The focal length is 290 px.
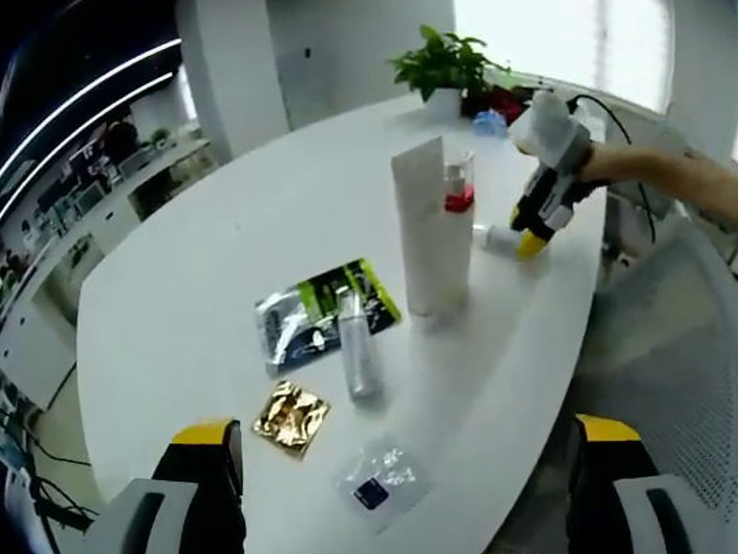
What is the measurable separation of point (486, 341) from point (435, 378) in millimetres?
66

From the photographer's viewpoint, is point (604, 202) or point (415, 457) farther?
point (604, 202)

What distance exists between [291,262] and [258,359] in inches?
6.34

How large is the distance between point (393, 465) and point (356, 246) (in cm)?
29.6

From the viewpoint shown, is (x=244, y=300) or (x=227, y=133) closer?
(x=244, y=300)

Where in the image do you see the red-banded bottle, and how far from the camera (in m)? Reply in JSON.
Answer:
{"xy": [459, 188], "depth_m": 0.229}

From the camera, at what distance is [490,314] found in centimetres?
29.3

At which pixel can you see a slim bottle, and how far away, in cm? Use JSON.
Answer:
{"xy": [359, 343], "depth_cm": 26.0}

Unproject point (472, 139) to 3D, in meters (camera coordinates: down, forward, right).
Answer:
(-0.399, 0.726, 0.286)

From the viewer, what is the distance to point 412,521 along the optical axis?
162 mm

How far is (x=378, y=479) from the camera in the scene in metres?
0.19

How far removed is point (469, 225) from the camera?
25.2 centimetres

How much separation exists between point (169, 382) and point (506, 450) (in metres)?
0.39

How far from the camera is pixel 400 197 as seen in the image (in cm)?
18.3

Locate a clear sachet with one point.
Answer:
(379, 483)

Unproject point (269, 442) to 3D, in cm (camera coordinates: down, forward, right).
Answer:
(15.2, 22.8, -9.8)

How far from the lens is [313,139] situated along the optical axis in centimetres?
94.0

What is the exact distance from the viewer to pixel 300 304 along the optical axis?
34.7cm

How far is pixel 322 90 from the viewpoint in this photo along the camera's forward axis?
2.57m

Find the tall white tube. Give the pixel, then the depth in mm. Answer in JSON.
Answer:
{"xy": [420, 223], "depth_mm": 200}

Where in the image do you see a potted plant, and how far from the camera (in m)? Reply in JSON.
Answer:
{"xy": [445, 62], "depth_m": 0.769}

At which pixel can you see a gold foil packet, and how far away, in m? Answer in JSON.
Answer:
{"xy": [291, 415], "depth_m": 0.247}

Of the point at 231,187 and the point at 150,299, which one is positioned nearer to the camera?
the point at 150,299
